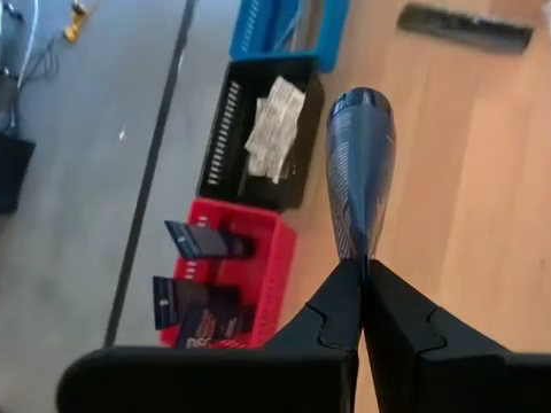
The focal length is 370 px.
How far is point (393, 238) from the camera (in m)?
0.345
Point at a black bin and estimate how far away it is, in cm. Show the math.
Pixel: (258, 132)
Opposite edges: (215, 117), (314, 140)
Size in the image = sqrt((314 - 215)^2 + (140 - 117)^2) = 102 px
Real size ≈ 11.2 cm
Depth = focal length * real size / size in the image = 370 * 11.2 / 102 = 40.6 cm
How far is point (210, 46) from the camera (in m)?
1.721
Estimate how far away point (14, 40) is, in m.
2.515
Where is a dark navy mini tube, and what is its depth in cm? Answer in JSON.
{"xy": [358, 168], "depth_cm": 11.4}
